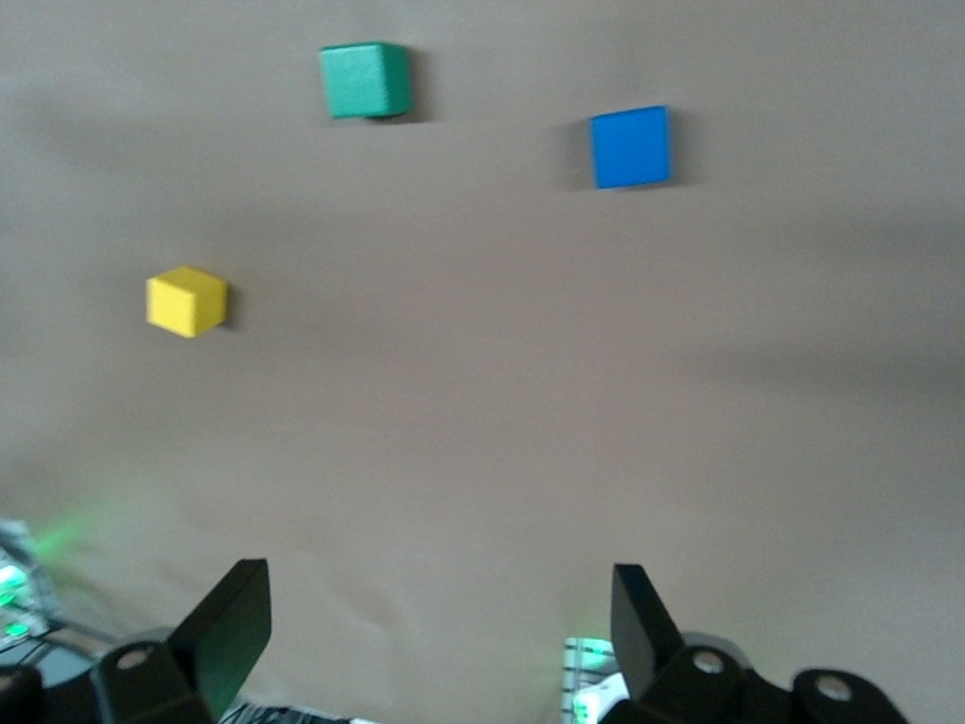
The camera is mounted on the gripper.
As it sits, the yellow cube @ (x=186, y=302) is 5.1 centimetres tall.
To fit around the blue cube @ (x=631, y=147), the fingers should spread 5.1 centimetres.
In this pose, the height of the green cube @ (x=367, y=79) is 5.3 centimetres.
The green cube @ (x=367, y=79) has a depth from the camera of 42.7 centimetres.
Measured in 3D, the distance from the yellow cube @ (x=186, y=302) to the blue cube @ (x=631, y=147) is 43.0 centimetres.
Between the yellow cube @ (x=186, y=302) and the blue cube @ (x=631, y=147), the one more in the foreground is the blue cube.
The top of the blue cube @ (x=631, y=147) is 4.9 centimetres above the work surface.
